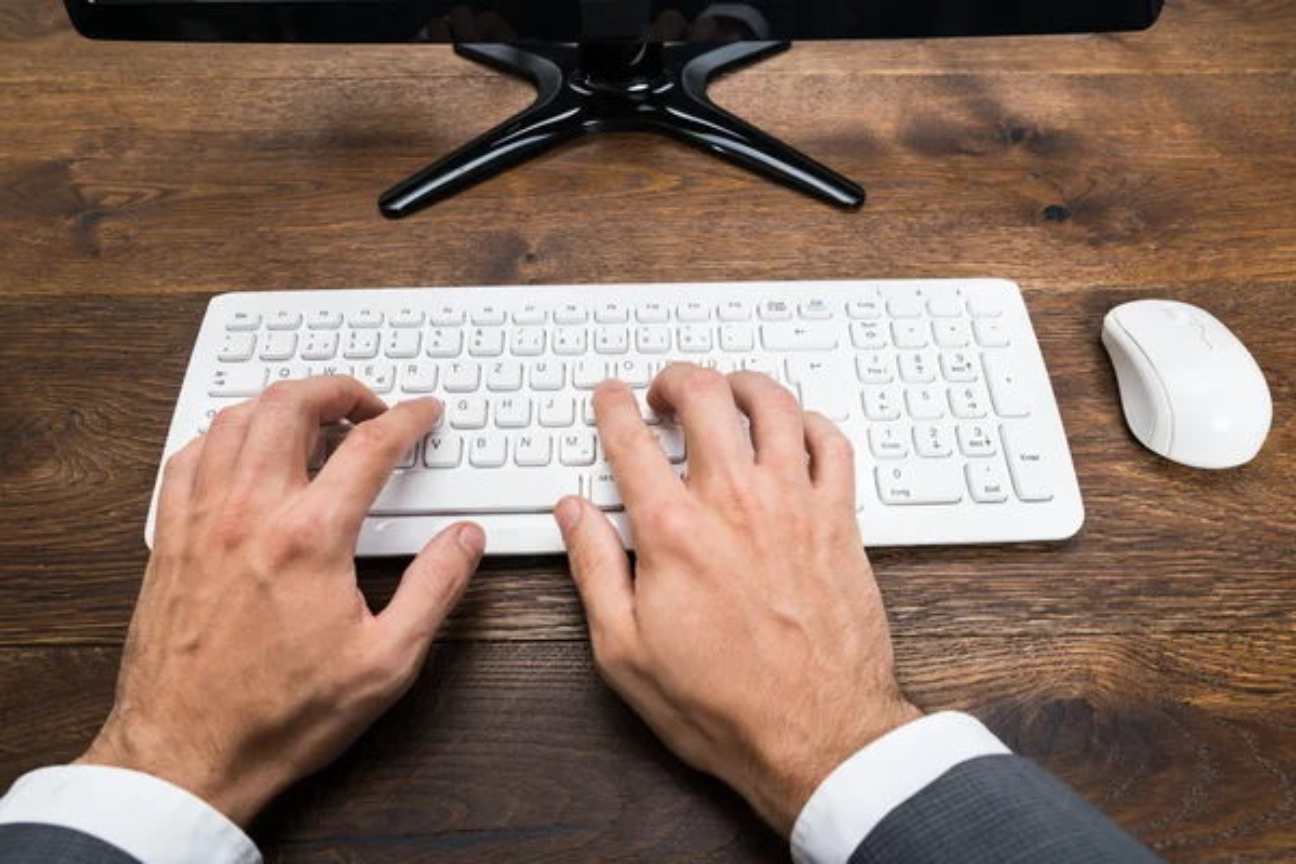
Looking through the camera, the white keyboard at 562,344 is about 529 mm away.
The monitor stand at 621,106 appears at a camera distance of 665 mm.
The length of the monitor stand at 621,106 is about 270 mm.
